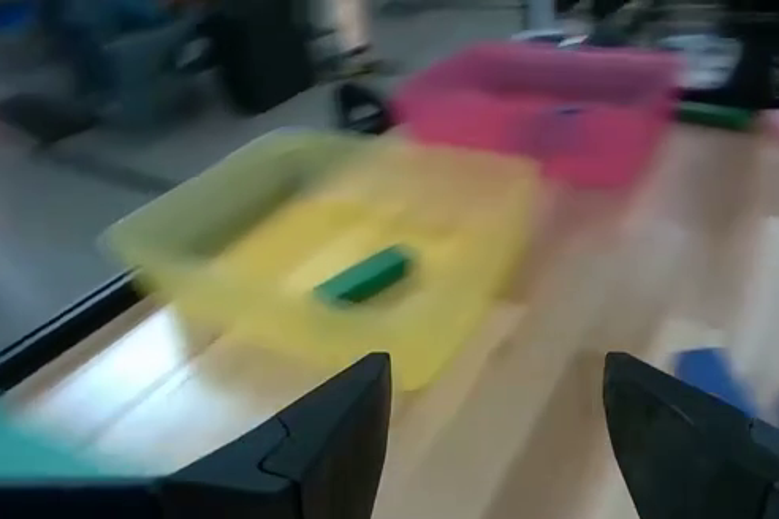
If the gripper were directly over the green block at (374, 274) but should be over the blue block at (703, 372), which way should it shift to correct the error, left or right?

right

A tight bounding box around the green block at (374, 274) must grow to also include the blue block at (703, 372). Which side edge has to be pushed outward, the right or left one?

right

